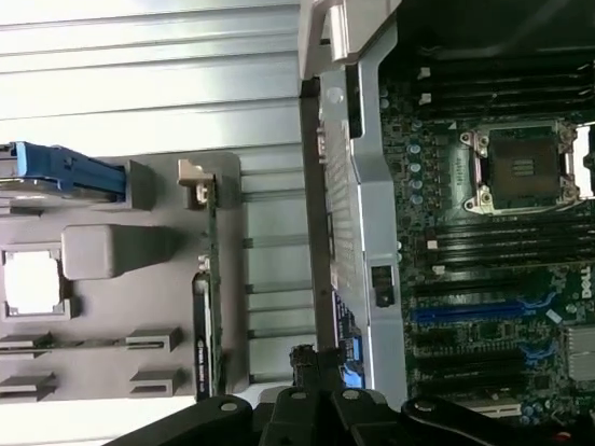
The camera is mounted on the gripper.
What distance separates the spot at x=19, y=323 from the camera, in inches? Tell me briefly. 14.0 inches, roughly.
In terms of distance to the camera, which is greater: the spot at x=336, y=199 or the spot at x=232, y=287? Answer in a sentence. It's the spot at x=232, y=287.
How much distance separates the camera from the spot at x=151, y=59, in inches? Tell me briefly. Approximately 14.5 inches.
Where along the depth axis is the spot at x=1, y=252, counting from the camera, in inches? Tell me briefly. Roughly 13.5 inches from the viewpoint.
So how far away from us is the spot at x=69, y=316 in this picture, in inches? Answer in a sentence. The camera is 13.6 inches from the spot at x=69, y=316.
